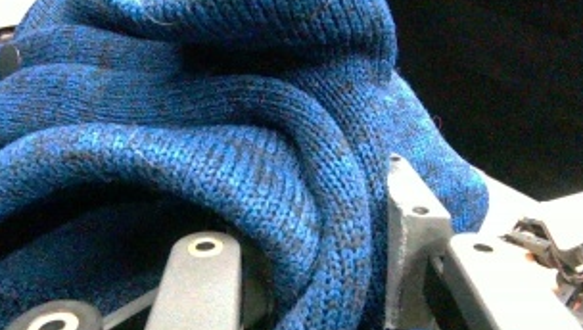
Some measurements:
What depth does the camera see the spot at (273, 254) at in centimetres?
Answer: ~7.9 centimetres
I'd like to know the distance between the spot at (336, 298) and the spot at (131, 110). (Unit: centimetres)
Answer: ~6.0 centimetres
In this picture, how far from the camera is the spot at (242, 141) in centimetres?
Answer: ~8.7 centimetres
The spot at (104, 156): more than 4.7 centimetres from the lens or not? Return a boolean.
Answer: true
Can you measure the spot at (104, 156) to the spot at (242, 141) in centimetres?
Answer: ~2.7 centimetres
